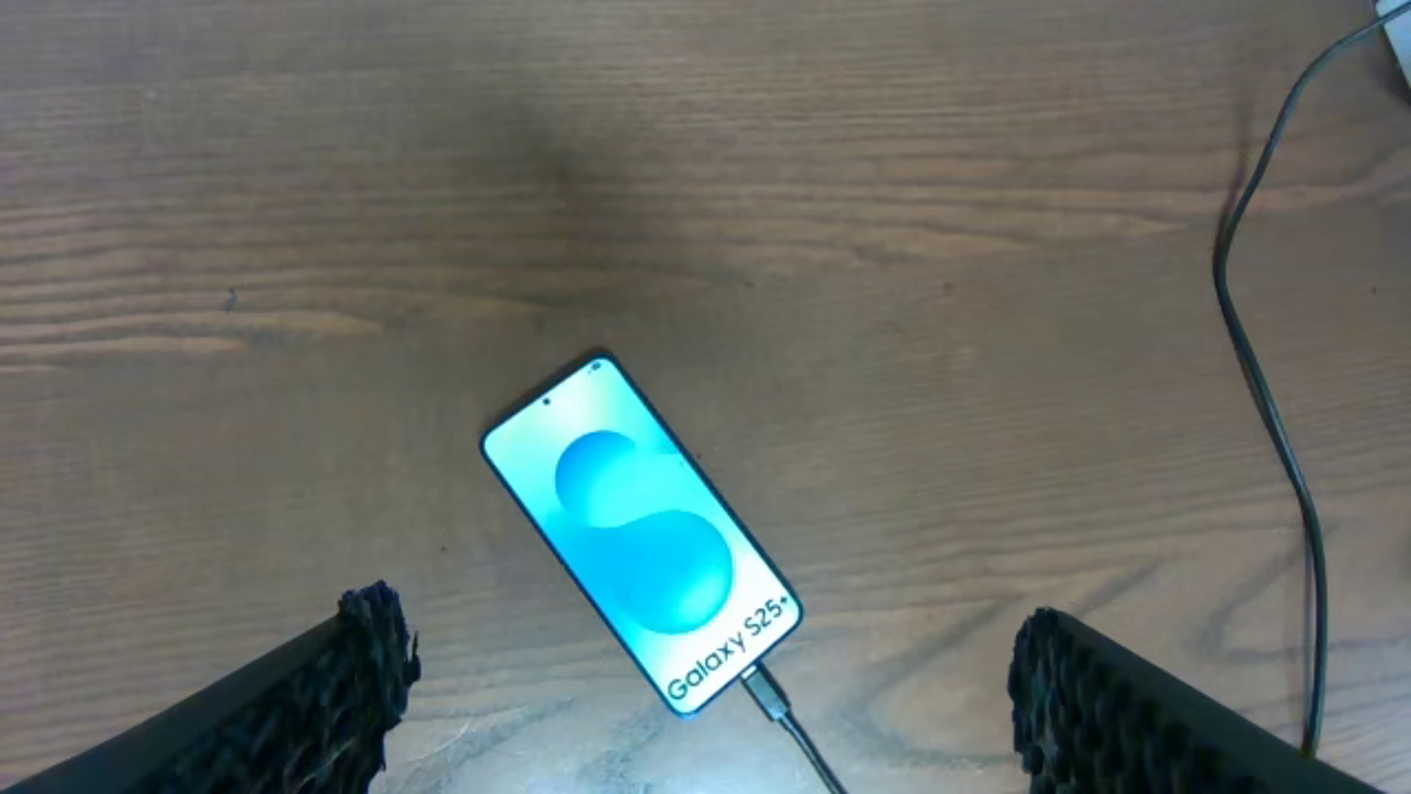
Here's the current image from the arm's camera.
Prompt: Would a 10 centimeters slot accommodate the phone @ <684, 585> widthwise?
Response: yes

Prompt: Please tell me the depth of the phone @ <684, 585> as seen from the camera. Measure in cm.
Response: 32.0

